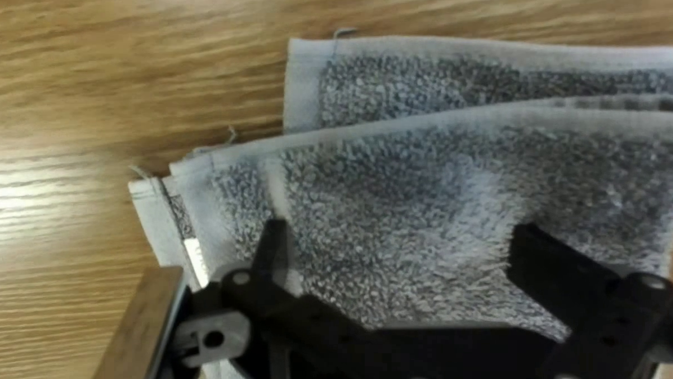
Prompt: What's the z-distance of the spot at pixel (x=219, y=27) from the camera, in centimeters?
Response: around 14.4 cm

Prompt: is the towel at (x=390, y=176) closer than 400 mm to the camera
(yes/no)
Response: yes

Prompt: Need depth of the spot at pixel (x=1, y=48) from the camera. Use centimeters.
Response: around 14.9 cm

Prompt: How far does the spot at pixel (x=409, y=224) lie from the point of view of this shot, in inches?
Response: around 6.2 in

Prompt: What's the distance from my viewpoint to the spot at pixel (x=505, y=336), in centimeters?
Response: around 9.2 cm

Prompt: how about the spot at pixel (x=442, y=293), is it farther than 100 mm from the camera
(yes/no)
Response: yes

